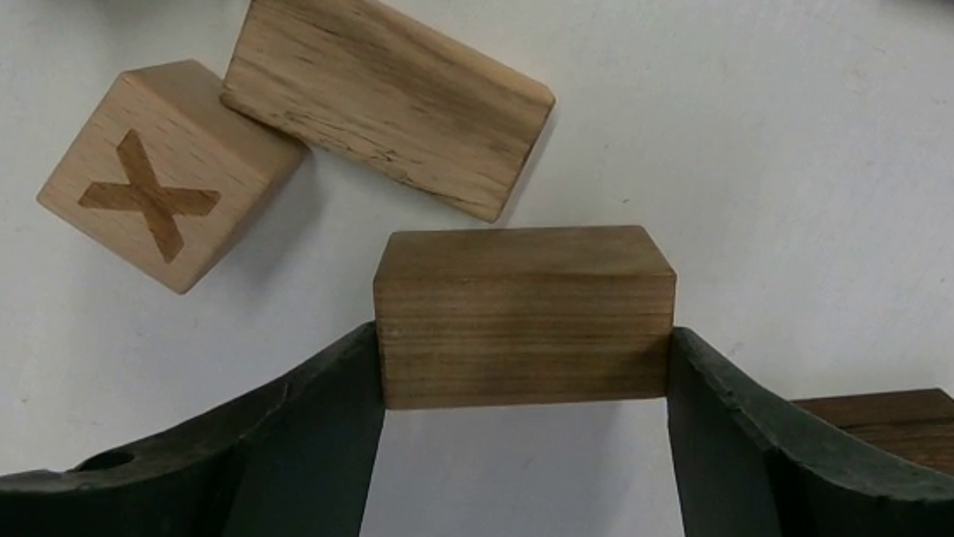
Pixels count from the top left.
What distance is the brown wood block at 523,315 from the camera at? Use millimetres. No need to be exact. Write numbers in words. One hundred thirty-three millimetres.
Estimate, in the real 3D scene, the distance from the brown wood block at 523,315 to the tan bar at 385,88. Use millimetres. No need to be exact. Write numbers in words. Fifty-two millimetres.
Is the tan bar at 385,88's width bigger than 18 millimetres? Yes.
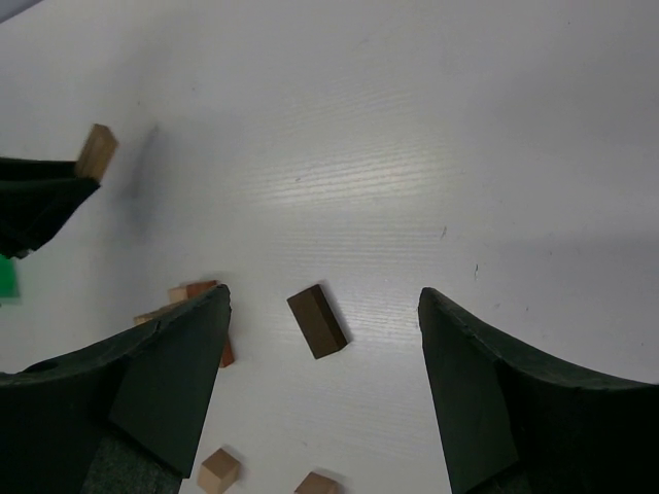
What distance is the dark block at 316,321 from the camera at? Use millimetres. No need to be exact. Write numbers in words. Three hundred fifty-one millimetres.
Is the dark block at 316,321's width bigger than 17 millimetres? Yes.
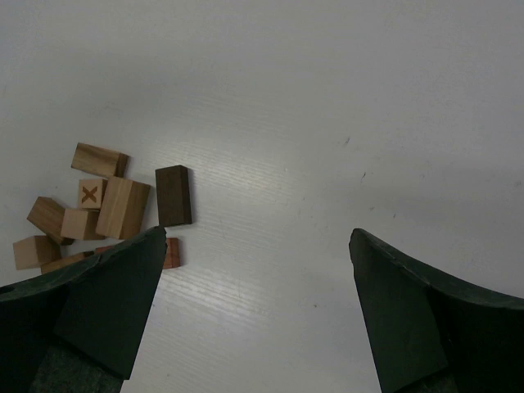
What distance is the dark block at 173,195 from the camera at? Use millimetres. No need to be exact. Write numbers in words. Three hundred eighteen millimetres.
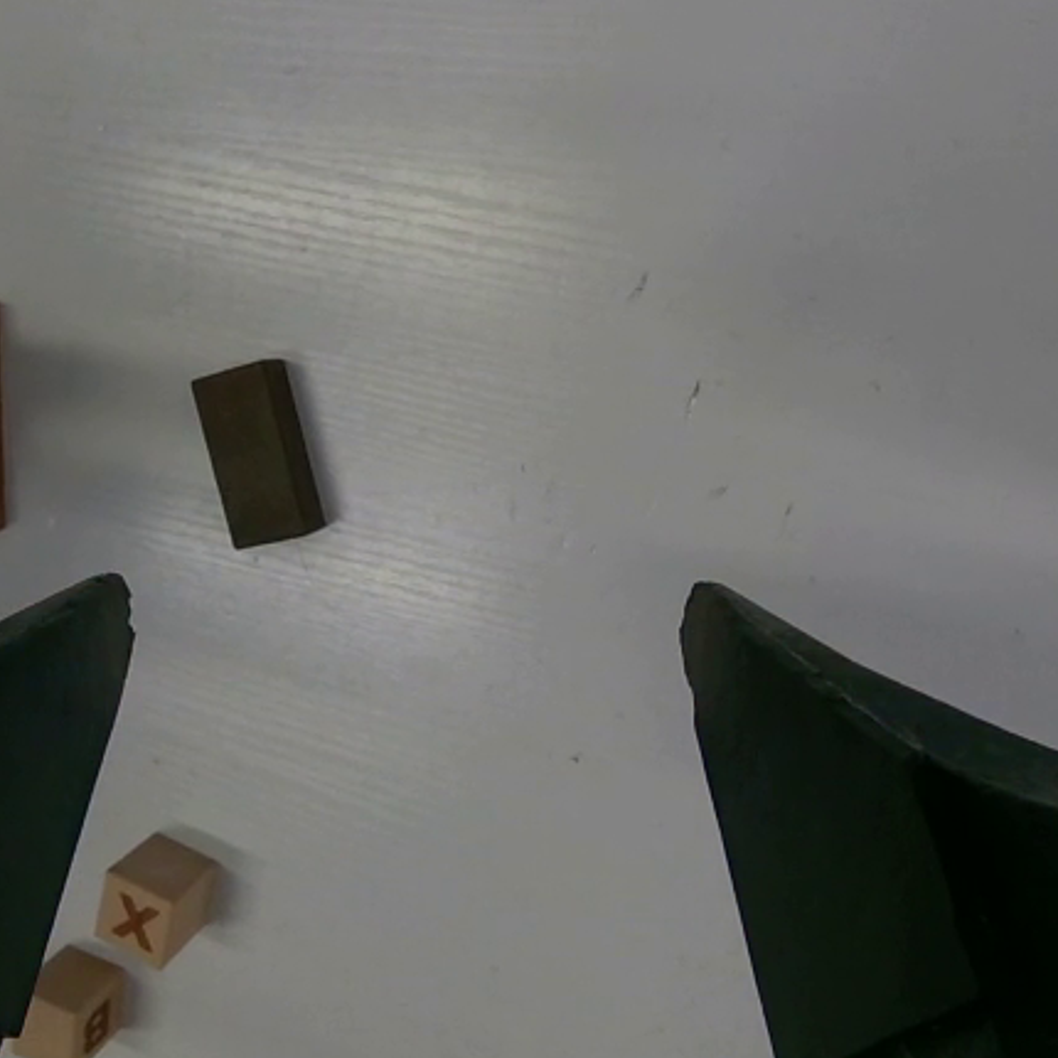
What distance is the dark block at 259,453 from the camera at? Use millimetres. No need to be exact. Write numbers in words. Three hundred twenty-two millimetres.
